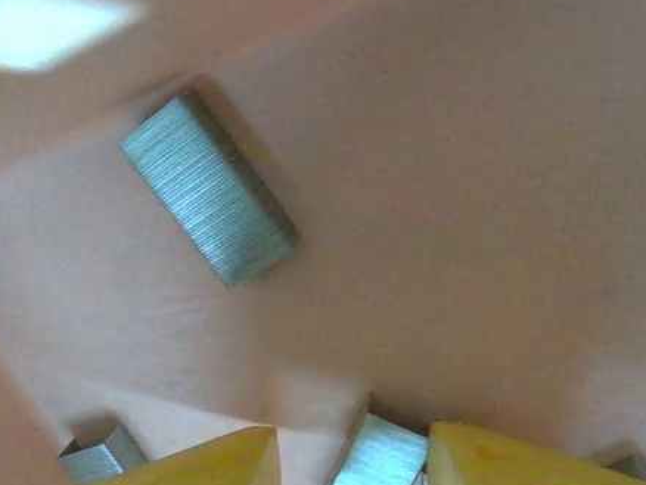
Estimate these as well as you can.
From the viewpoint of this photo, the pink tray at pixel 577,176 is 7.6 cm away.
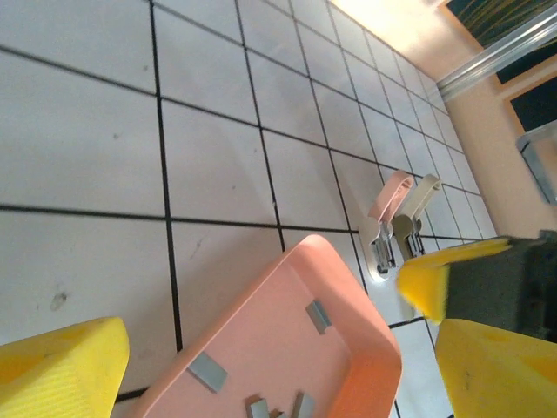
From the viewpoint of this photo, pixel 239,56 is 34.9 cm away.
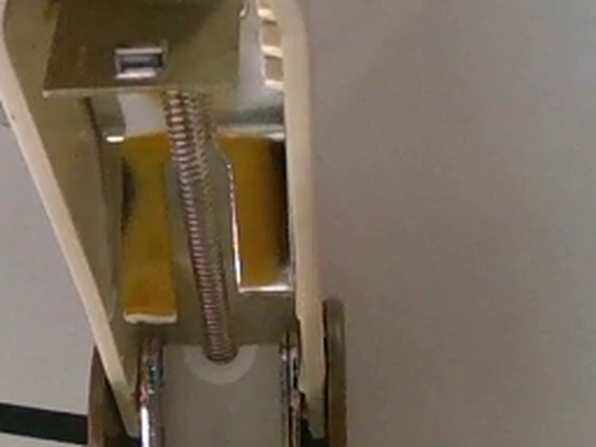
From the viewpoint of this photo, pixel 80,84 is 6.1 cm away.
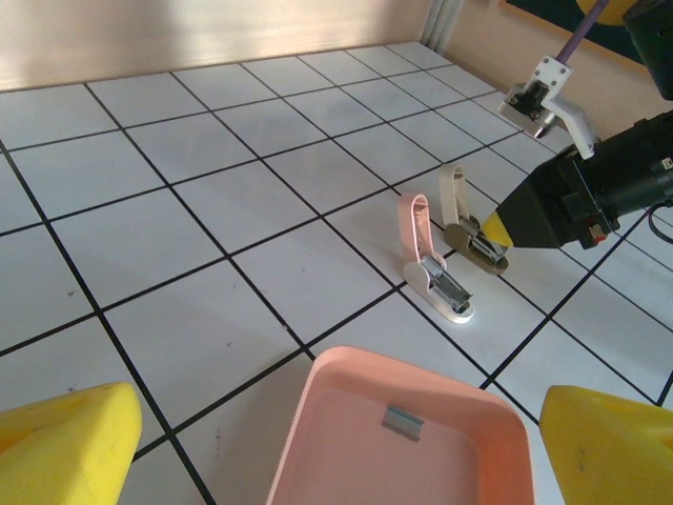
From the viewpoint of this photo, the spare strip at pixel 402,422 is 26.7 cm away.
